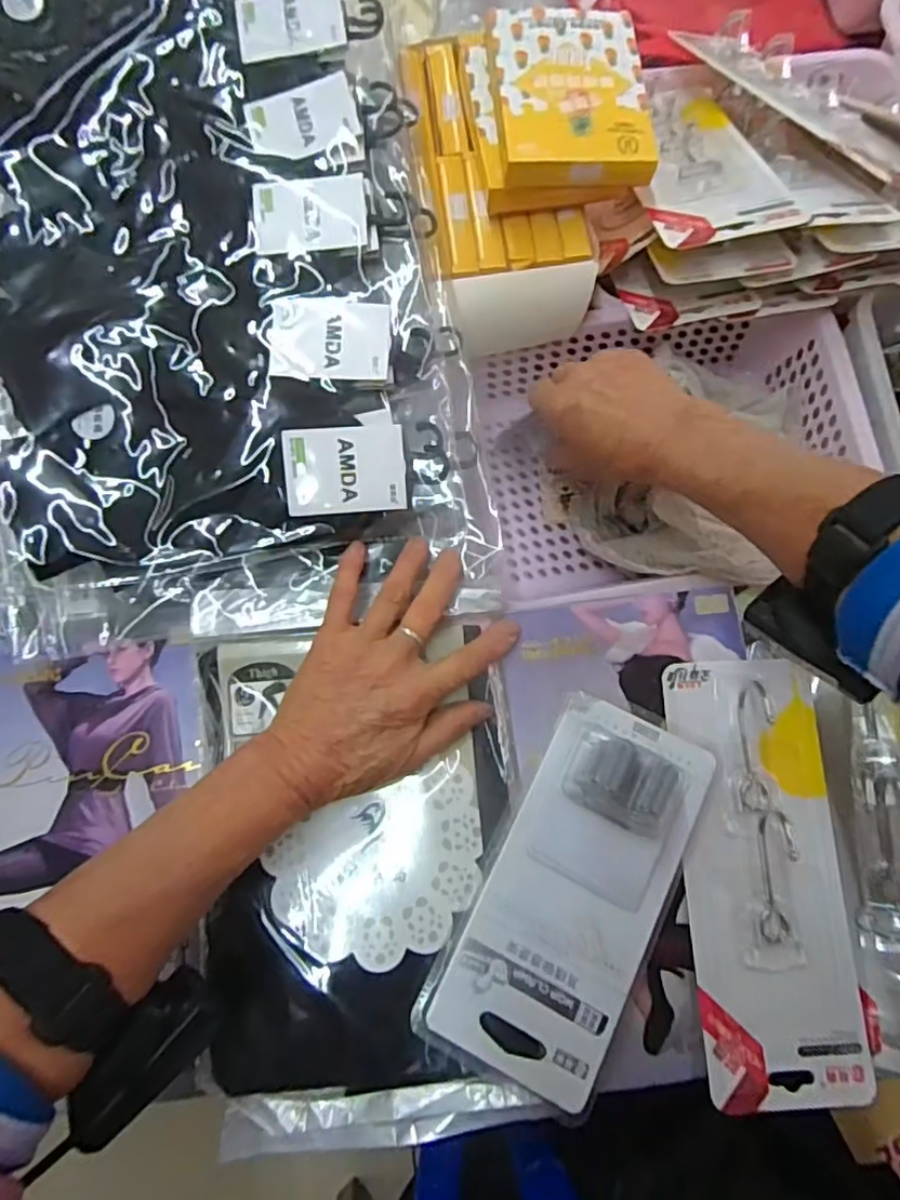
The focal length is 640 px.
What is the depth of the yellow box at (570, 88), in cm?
41.5
